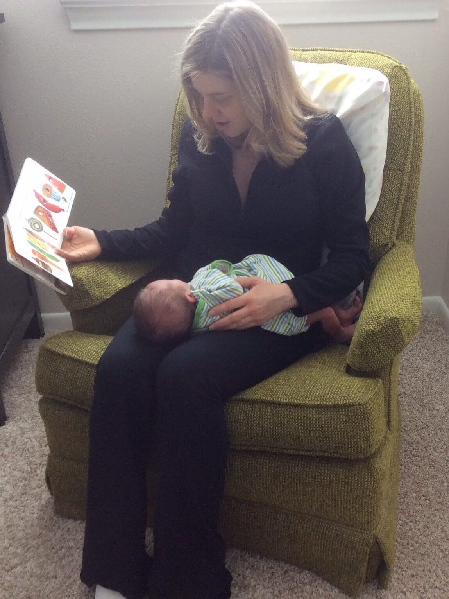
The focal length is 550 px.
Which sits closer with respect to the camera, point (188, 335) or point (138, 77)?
point (188, 335)

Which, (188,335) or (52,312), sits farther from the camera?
(52,312)

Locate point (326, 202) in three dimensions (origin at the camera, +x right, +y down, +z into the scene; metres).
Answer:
(0.23, -0.22, 1.23)

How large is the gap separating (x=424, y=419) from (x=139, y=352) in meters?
0.93

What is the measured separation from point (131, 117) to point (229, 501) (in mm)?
1244

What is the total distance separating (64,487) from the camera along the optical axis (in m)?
1.31

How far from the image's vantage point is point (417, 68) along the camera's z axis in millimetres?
1762

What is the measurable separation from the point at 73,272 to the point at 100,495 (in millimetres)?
489

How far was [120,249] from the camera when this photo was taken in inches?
54.2

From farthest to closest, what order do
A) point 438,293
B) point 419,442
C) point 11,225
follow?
point 438,293 → point 419,442 → point 11,225

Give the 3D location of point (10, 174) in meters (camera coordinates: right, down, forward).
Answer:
(-0.72, -0.42, 1.87)

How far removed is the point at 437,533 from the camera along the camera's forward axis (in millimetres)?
1260

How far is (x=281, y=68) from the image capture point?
1.17m

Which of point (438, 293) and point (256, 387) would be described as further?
point (438, 293)

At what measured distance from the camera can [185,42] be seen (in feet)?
3.85

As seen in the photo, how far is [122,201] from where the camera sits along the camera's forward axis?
1.94m

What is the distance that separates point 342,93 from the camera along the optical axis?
1358 millimetres

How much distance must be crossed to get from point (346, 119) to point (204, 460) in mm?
870

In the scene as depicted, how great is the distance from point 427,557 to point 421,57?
1.44 m

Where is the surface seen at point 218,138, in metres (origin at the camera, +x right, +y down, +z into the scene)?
(-0.01, -0.38, 1.31)

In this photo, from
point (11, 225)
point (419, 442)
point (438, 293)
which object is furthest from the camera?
point (438, 293)

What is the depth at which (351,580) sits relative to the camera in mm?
1132

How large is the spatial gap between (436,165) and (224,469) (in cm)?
136
